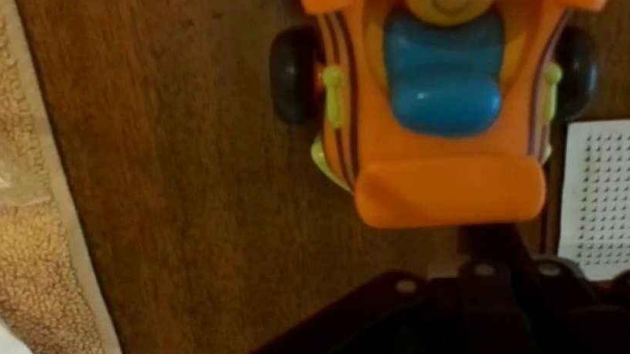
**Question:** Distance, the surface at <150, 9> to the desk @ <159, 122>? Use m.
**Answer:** Best guess: 0.037 meters.

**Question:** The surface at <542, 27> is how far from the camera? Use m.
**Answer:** 0.117 meters or so.

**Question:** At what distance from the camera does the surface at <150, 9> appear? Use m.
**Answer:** The surface at <150, 9> sits about 0.185 meters away.

